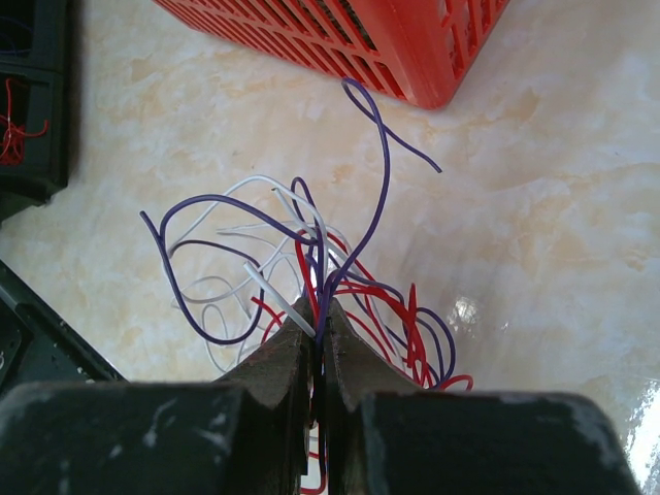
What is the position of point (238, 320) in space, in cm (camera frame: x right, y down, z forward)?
(-6.3, 4.8, 27.8)

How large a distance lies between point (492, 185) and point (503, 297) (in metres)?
0.062

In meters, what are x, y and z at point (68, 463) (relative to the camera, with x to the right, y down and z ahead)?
(-0.019, 0.016, 0.030)

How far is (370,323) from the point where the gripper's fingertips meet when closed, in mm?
93

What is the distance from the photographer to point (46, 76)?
1.293 feet

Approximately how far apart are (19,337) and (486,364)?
40.8cm

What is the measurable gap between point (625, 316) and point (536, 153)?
0.091 meters

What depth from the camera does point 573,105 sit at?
0.211m

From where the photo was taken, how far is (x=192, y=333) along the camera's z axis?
293mm

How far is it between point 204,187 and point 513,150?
22.2 cm

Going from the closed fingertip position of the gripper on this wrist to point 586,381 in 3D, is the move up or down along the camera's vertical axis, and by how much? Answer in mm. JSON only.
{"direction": "down", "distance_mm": 40}

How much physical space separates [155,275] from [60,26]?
1.033 feet

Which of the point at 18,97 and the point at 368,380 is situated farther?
the point at 18,97

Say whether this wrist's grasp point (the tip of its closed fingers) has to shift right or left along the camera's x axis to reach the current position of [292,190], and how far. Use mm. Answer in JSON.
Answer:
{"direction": "left", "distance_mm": 22}

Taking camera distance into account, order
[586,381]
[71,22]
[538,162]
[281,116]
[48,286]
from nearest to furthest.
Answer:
[586,381]
[538,162]
[281,116]
[48,286]
[71,22]

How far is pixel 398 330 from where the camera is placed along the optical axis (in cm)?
22.9

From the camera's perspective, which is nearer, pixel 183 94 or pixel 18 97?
pixel 183 94

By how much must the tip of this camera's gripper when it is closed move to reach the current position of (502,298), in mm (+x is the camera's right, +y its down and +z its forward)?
(93, 4, 58)

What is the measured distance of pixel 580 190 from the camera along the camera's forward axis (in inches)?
7.94

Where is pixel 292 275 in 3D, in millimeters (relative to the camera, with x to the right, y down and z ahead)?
(-25, 16, 266)

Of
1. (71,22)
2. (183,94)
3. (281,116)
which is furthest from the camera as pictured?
(71,22)

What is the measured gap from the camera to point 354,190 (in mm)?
259

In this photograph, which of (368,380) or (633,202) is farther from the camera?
(633,202)

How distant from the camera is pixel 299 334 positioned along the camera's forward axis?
104 millimetres

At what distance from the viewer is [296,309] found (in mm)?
126

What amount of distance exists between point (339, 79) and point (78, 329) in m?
0.303

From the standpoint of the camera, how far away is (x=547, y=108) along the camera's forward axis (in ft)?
0.709
